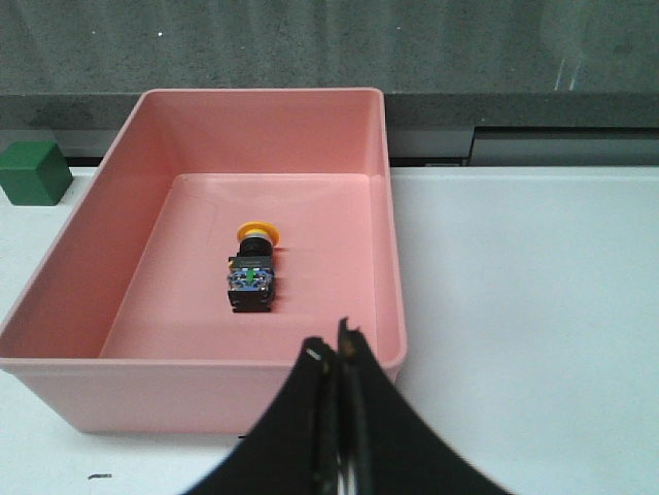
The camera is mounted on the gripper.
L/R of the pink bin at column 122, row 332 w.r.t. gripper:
left
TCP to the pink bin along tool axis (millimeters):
266
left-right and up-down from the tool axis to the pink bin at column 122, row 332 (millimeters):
left: 173, then down: 151
